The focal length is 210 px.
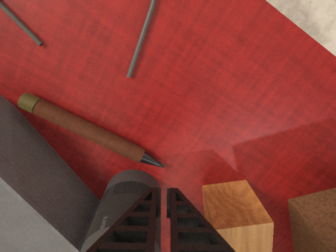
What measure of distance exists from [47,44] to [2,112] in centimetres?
5.0

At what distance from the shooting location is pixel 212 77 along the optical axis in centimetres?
13.6

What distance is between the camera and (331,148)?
0.514 ft

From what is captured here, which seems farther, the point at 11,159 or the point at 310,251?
the point at 310,251

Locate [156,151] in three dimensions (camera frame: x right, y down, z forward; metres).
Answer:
(-0.009, 0.019, 0.154)

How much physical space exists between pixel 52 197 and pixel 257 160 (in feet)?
0.473

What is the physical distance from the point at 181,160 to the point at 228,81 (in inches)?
2.62

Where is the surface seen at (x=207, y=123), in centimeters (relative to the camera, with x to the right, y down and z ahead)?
(2.8, -0.2, 14.7)

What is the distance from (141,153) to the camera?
14.4 cm

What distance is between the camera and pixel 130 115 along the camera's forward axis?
0.144 m

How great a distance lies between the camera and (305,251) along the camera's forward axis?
16.7cm

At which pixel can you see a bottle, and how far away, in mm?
(120, 202), 124 mm

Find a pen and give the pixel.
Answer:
(85,129)

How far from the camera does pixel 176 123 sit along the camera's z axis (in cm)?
14.7

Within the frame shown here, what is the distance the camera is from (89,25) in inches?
4.88

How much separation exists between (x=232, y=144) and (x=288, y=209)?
8.2 cm

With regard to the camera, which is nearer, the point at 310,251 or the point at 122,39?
the point at 122,39

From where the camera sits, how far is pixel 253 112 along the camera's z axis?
0.145m
